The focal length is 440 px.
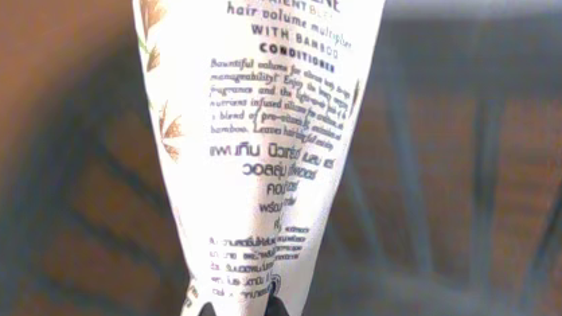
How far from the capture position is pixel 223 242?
8.1 centimetres

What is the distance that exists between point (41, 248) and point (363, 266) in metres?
0.239

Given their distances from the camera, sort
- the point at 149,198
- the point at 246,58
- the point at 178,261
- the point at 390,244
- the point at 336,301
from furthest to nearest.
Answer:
1. the point at 336,301
2. the point at 390,244
3. the point at 178,261
4. the point at 149,198
5. the point at 246,58

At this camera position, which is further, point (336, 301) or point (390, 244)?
point (336, 301)

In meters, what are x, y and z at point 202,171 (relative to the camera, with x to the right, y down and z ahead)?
(-0.015, 0.003, 0.080)

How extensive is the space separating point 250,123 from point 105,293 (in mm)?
218

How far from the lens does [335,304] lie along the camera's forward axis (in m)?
0.351

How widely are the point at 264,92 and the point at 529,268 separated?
0.834 feet

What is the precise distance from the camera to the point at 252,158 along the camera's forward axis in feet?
0.256

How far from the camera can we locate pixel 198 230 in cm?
8.3

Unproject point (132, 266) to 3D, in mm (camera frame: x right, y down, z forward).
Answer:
(-94, 69, 266)

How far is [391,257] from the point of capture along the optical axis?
1.104ft

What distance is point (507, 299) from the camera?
305 mm

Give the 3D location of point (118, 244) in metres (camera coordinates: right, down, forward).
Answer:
(-0.099, 0.052, 0.257)

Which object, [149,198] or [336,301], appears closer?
[149,198]

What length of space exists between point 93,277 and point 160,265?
50mm

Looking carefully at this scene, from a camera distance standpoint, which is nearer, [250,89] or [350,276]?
[250,89]

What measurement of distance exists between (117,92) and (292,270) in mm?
199

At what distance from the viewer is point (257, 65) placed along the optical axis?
0.248 feet

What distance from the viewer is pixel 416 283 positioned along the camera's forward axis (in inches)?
13.24

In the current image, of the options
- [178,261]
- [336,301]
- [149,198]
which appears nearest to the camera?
[149,198]

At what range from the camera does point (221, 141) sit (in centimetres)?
7.8

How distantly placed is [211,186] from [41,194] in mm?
180
